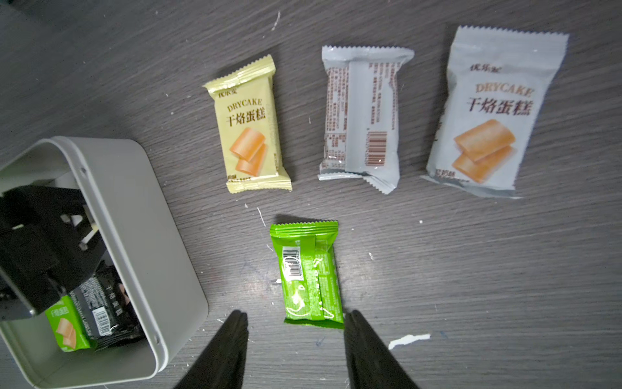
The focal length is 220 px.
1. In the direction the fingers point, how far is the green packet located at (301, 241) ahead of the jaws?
Roughly 7.8 cm.
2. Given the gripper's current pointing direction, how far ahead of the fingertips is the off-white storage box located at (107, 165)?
Roughly 9.6 cm.
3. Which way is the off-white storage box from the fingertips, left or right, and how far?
Left 15.2 cm.
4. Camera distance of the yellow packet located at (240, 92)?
Roughly 15.8 cm.
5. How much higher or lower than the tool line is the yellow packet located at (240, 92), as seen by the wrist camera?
Up 7.9 cm.
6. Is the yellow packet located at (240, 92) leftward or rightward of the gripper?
Left.
